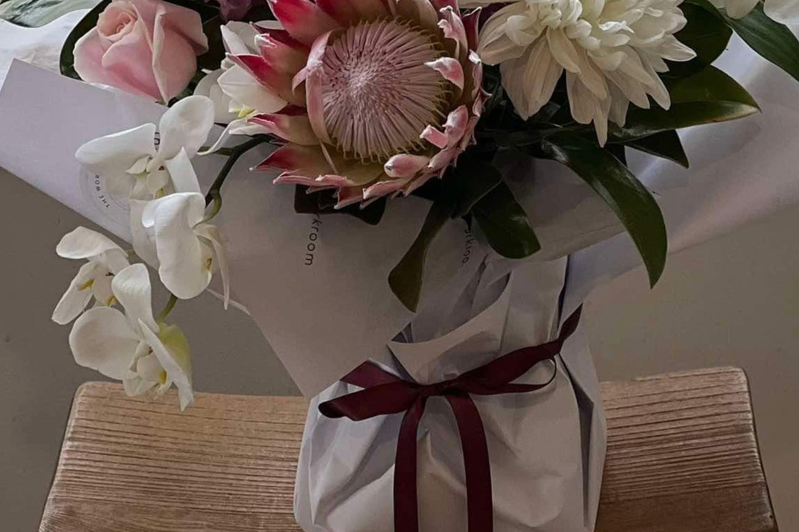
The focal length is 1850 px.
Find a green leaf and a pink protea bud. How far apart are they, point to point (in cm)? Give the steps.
Green leaf: at (617, 194), depth ≈ 104.6 cm
Pink protea bud: at (373, 84), depth ≈ 95.7 cm
Offset across the image ≈ 14.9 cm
Depth offset = 104.6 - 95.7 = 8.9 cm
Straight-line distance = √(offset across the image² + depth offset²) = √(14.9² + 8.9²) = 17.4 cm
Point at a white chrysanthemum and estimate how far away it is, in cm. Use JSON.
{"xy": [573, 2], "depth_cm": 93.7}
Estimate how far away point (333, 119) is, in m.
0.96
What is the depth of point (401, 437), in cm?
120.1
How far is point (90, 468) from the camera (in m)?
1.36
